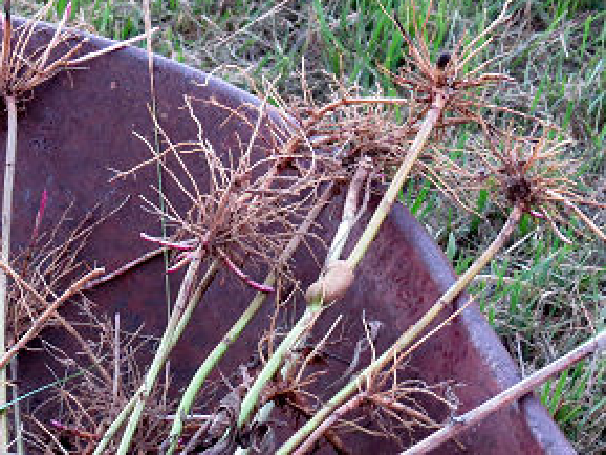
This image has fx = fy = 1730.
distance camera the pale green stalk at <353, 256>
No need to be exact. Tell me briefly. From the lens, the pale green stalk at <353, 256> is about 92 cm away.
